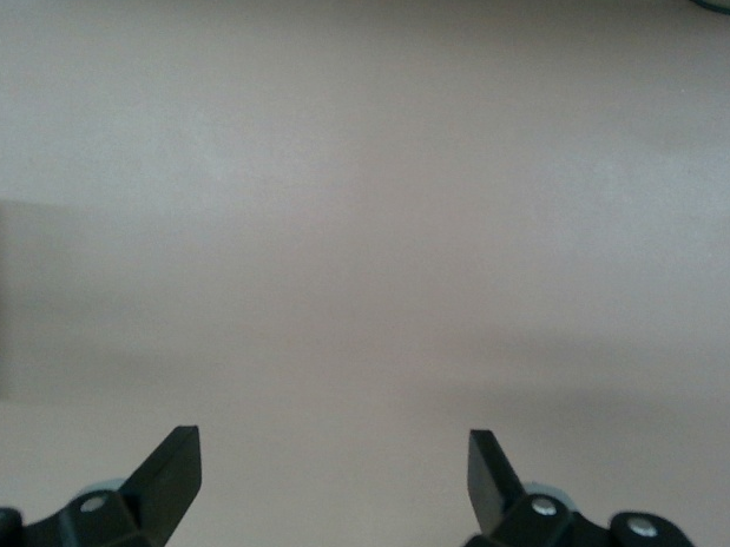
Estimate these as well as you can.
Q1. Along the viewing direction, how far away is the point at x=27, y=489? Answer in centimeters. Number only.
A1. 59.5

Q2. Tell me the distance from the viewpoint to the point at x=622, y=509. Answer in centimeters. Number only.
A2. 56.2

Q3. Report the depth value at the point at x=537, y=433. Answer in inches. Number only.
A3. 21.9

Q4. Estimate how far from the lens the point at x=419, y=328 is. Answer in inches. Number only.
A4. 21.7

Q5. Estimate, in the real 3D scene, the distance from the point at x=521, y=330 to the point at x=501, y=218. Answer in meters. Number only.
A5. 0.136

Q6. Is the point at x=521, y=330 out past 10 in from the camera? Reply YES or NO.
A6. YES

